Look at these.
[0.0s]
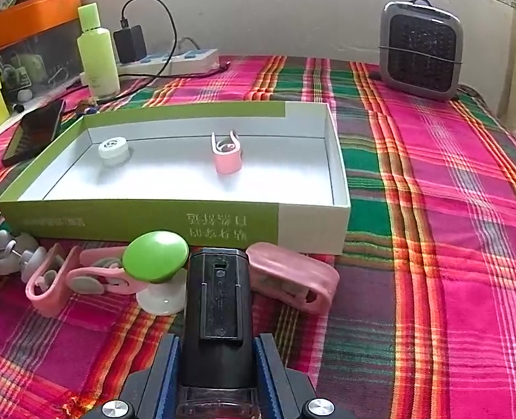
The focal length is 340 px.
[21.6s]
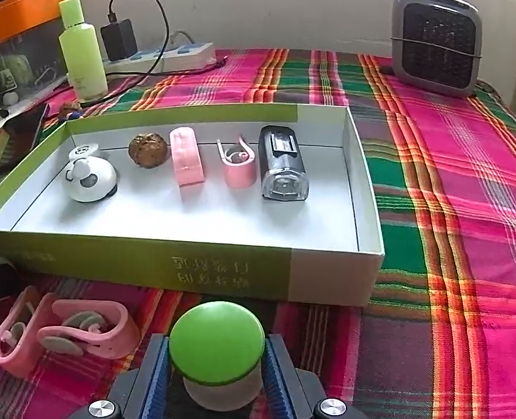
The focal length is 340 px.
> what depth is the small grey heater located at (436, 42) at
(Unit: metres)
0.333 m
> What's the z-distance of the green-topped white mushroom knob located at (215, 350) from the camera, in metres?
0.106 m
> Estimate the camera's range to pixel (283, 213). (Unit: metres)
0.197 m
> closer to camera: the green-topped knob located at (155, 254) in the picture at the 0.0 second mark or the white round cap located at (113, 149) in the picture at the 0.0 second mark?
the green-topped knob
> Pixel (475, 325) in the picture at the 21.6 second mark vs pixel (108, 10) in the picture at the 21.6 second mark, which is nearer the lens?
pixel (475, 325) in the picture at the 21.6 second mark
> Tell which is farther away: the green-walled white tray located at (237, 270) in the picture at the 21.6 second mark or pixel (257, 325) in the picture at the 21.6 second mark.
the green-walled white tray located at (237, 270) in the picture at the 21.6 second mark
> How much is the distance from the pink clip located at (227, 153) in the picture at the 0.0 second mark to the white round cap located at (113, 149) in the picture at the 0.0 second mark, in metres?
0.102 m
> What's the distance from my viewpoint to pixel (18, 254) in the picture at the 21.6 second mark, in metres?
0.157 m
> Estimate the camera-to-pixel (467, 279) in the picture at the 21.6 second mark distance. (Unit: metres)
0.155 m
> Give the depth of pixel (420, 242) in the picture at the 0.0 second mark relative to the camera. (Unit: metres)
0.198 m
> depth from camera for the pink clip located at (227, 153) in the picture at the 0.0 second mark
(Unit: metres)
0.248 m
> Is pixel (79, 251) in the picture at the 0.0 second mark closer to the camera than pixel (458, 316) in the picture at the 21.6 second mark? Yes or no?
no
